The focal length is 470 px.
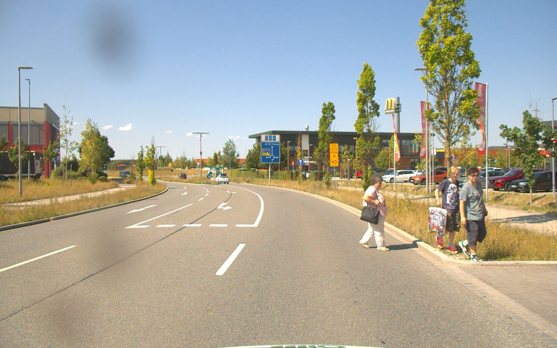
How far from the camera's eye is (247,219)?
602 inches

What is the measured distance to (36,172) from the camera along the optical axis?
51.4 metres

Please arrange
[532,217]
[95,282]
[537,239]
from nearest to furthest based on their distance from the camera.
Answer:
[95,282]
[537,239]
[532,217]

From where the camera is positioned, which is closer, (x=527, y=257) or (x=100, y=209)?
(x=527, y=257)

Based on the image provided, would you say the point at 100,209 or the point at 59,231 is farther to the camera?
the point at 100,209

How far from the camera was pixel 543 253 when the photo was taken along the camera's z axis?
8.21m

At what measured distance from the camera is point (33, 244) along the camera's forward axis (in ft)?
35.1

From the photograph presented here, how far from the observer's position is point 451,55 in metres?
12.0

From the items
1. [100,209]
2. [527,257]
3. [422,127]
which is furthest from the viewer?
[422,127]

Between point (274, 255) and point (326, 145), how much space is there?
2594 centimetres

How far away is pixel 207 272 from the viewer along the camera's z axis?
23.7 feet

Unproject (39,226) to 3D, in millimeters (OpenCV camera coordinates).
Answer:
(-7628, 1668, 14681)

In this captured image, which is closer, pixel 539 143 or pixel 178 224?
pixel 178 224

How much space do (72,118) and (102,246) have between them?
110ft

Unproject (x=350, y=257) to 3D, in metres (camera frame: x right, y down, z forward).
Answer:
(1.23, 1.50, 8.51)

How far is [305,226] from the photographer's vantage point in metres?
13.3

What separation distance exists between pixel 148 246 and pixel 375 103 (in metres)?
16.7

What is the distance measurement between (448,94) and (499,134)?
44.6 ft

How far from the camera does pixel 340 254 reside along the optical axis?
29.2ft

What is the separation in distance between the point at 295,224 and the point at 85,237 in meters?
5.67

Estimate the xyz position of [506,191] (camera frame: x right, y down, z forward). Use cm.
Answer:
(1643, 144, 3441)

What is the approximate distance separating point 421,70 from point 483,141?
15.8 meters

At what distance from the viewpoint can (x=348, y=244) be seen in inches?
396
